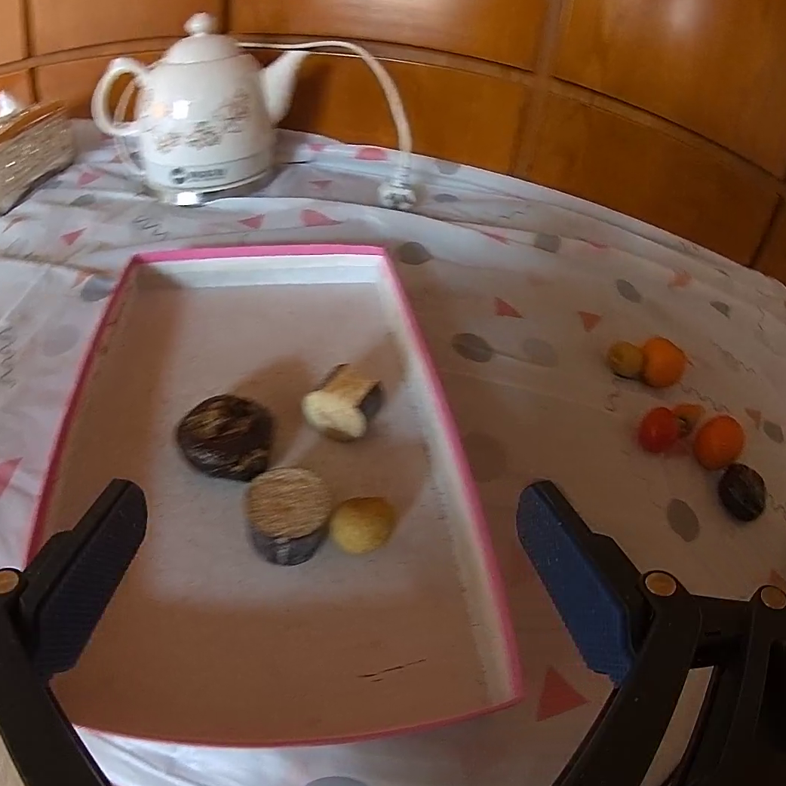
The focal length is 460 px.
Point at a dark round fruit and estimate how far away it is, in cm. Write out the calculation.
Position in the image: (225, 433)
Edge pixels: (175, 430), (273, 443)
Apparent size = √((273 - 175)² + (443 - 430)²) = 99 px
Physical size ≈ 4.7 cm
Distance from the camera = focal length × physical size / apparent size = 460 × 4.7 / 99 = 21.8 cm
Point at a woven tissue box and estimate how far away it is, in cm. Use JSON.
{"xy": [4, 164], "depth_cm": 41.8}
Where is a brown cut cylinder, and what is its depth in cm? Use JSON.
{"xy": [287, 514], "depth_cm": 17.4}
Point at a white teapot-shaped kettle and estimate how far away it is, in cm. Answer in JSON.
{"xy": [203, 126], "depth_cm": 39.1}
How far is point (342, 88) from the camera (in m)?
0.484
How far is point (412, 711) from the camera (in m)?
0.135
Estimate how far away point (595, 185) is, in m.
0.468
